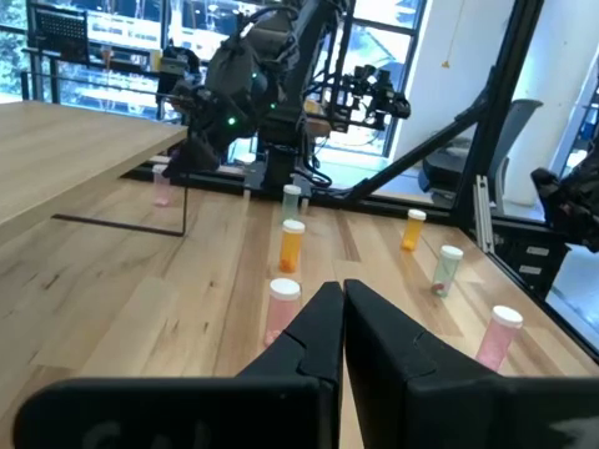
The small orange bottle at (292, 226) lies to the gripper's left.
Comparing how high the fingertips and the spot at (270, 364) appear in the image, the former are higher.
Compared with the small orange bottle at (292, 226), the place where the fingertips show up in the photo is lower.
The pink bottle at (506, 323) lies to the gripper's right.
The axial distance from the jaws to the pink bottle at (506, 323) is 0.22 metres.
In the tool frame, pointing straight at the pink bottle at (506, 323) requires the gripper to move down.
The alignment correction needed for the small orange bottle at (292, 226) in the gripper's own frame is 0.02 metres to the left and 0.11 metres down.
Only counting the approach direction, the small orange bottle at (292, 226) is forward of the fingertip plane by 0.36 metres.
